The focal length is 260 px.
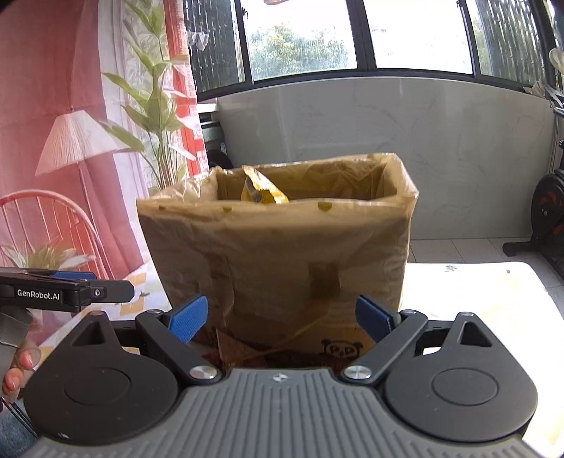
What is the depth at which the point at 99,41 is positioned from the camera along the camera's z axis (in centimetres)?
41.8

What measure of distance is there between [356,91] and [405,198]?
132.2 cm

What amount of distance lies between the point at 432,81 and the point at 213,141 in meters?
1.29

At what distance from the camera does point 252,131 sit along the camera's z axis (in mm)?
1477

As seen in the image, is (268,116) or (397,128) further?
(268,116)

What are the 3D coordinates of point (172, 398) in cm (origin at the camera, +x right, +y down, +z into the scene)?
(-2.3, 3.6, 4.5)

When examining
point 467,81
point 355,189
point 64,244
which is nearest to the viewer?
point 355,189

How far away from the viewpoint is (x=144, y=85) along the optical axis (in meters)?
0.60

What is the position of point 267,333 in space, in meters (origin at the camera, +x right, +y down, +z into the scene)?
(-0.013, 0.111, 0.276)

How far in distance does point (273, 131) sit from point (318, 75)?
17.67 inches

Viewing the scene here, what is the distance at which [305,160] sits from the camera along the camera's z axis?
147.5 cm

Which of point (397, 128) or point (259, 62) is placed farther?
point (259, 62)

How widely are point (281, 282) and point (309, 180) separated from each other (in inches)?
7.90

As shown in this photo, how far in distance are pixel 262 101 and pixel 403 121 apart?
80.9cm

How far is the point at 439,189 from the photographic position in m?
1.34

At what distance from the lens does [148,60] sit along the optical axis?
0.59 metres

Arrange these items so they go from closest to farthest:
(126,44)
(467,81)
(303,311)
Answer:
(303,311) < (126,44) < (467,81)

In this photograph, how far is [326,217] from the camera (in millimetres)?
197

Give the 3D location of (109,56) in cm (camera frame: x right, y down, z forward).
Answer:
(-44.5, -46.3, 46.4)

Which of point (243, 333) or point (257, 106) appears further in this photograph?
point (257, 106)

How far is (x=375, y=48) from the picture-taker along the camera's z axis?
3.961 feet

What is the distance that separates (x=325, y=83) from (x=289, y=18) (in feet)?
1.80

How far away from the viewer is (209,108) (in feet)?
4.48
